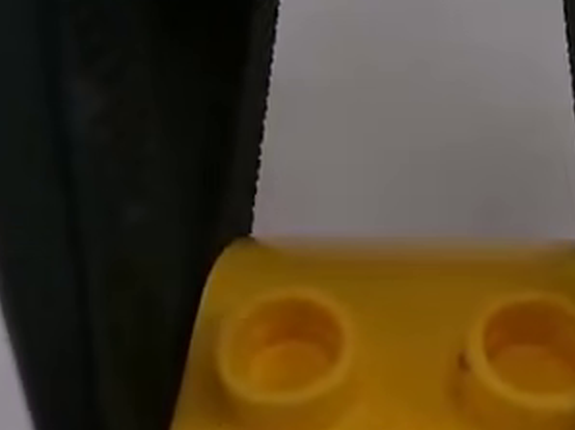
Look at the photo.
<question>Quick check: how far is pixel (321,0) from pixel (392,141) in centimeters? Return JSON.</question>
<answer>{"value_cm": 5.6}</answer>
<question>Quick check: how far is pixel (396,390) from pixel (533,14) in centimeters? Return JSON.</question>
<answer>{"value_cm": 14.8}</answer>
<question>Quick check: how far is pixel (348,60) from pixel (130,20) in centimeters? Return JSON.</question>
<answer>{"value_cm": 11.8}</answer>
